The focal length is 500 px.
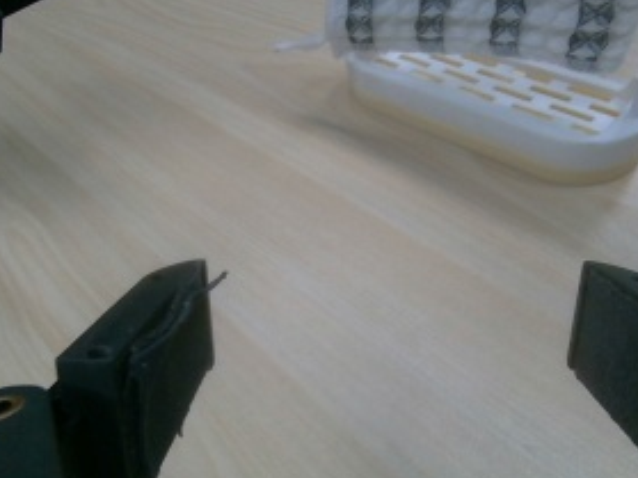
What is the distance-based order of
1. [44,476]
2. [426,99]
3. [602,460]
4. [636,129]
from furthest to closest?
1. [426,99]
2. [636,129]
3. [602,460]
4. [44,476]

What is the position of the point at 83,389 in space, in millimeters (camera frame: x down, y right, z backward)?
(19, -30, -65)

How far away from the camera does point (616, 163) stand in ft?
0.682

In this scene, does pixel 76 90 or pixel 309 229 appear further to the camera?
pixel 76 90

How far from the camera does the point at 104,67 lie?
0.378m

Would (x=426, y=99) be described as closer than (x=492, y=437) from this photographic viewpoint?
No

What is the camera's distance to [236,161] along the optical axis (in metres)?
0.280

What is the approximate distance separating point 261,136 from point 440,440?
193mm

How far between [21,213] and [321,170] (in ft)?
0.565

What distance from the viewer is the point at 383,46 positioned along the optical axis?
0.239 meters

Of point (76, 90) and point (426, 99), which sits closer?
point (426, 99)

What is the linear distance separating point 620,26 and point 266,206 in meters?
0.170

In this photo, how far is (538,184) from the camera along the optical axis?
0.225m

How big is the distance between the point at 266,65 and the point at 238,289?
0.589 feet

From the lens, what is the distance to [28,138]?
1.105 ft

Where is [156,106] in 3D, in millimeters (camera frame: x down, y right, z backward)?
(-86, -105, -331)

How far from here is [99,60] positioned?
38.7 cm

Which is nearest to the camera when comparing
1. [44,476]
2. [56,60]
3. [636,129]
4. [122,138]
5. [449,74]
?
[44,476]

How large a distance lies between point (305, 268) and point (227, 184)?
7.6cm

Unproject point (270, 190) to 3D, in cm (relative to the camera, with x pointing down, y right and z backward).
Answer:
(-2.4, -2.4, -25.8)

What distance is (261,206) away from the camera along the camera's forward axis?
0.828ft

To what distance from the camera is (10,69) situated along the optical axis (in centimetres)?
40.6
